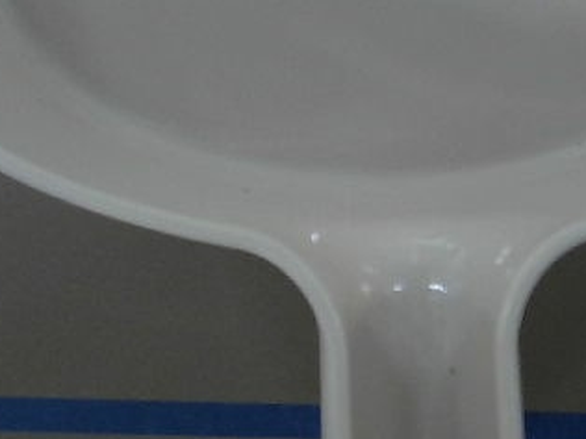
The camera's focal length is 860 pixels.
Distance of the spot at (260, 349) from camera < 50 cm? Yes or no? yes
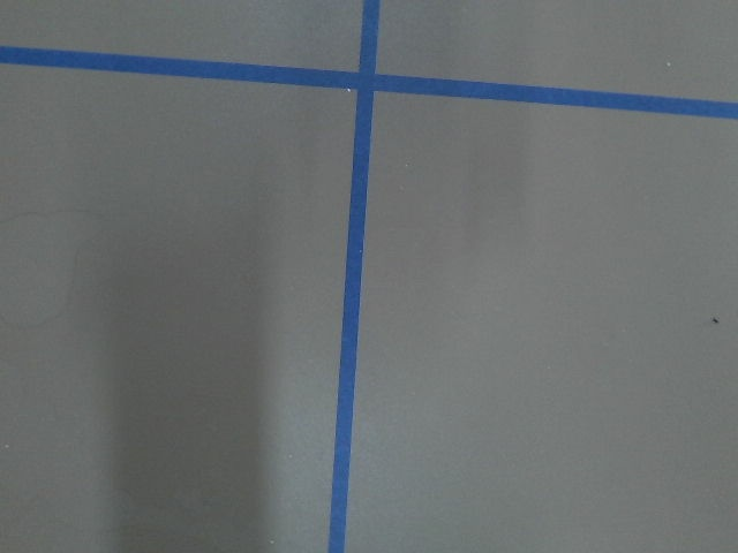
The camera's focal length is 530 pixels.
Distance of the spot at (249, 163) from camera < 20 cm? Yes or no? no
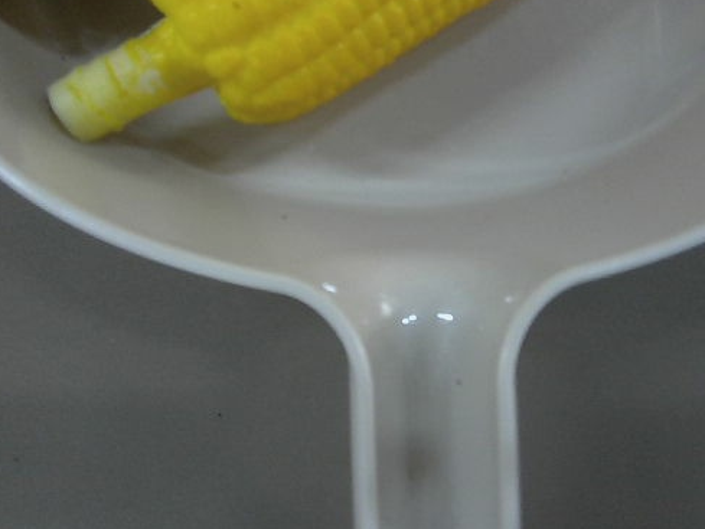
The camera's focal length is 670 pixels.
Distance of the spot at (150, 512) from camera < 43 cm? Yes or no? yes
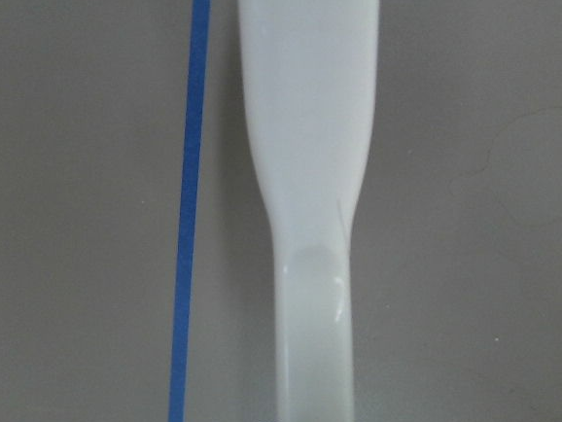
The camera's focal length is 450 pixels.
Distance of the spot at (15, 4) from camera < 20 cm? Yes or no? no
